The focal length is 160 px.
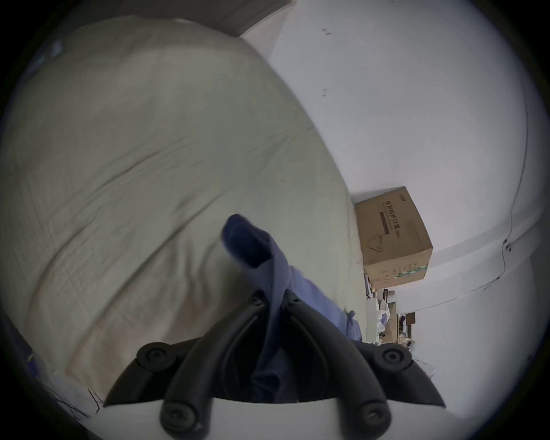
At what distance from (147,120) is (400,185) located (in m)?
1.51

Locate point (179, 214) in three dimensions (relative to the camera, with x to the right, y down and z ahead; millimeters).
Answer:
(-88, -6, 133)

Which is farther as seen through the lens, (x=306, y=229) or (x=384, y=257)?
(x=384, y=257)

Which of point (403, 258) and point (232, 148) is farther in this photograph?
point (403, 258)

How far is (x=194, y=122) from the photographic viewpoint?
17.0 cm

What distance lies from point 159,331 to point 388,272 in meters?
1.26

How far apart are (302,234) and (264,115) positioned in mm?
295

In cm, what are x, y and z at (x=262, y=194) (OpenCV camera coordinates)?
(-2.0, -4.2, 25.4)

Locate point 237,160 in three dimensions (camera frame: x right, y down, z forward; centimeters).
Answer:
(-5.5, -8.8, 22.4)

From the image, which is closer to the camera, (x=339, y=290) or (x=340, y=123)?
(x=339, y=290)

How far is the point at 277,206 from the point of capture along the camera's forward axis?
28.1 cm

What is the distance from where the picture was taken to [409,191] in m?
1.08

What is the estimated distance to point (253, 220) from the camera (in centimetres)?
22.0

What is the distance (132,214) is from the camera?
97 mm

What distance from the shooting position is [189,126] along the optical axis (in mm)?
163

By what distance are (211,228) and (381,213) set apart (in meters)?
1.28

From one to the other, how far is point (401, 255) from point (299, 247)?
35.60 inches

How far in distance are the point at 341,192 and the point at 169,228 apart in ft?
2.97

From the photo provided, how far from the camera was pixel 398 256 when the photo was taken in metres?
0.82

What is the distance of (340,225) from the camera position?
62.2 centimetres

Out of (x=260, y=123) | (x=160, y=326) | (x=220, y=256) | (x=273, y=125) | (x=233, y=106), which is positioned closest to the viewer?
(x=160, y=326)

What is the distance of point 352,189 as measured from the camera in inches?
48.20

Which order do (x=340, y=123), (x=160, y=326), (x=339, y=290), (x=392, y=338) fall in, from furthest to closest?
(x=392, y=338)
(x=340, y=123)
(x=339, y=290)
(x=160, y=326)
